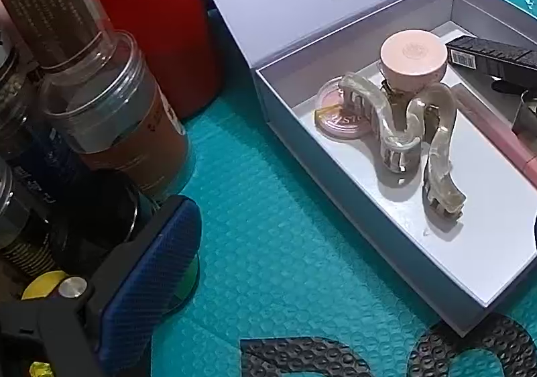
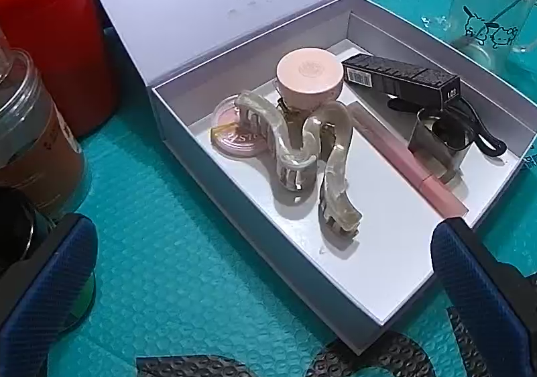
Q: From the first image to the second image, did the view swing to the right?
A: yes
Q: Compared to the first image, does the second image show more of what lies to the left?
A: no
